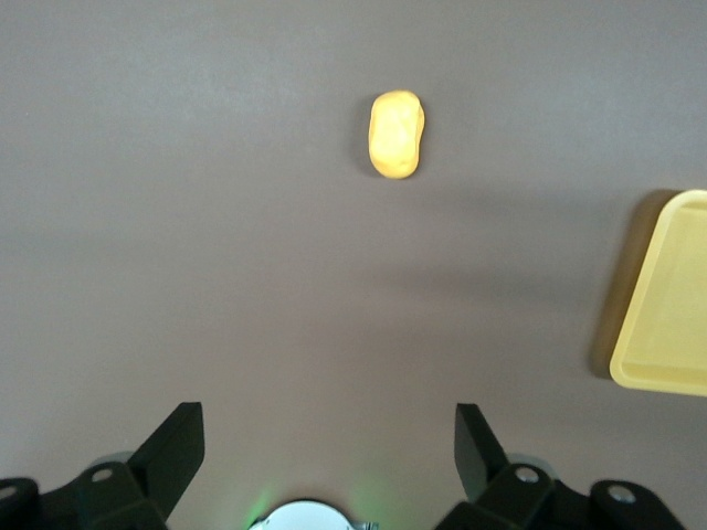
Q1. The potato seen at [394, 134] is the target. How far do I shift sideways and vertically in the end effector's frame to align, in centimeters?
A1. 4.9 cm to the right and 17.7 cm up.

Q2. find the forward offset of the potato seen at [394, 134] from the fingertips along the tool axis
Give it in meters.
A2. 0.292 m.

